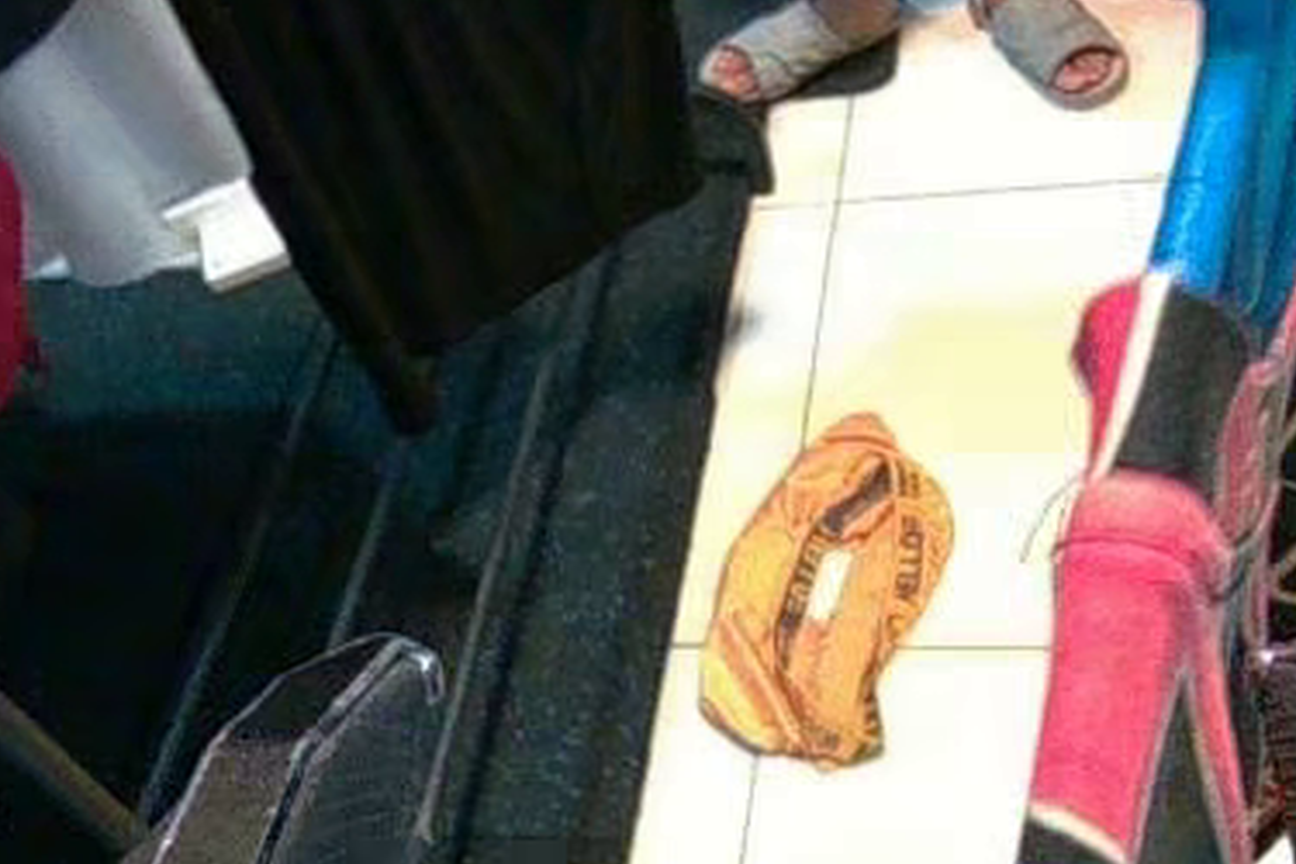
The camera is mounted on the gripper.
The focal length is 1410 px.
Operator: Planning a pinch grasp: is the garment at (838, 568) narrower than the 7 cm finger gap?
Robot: Nope
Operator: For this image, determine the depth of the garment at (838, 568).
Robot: 114.7 cm
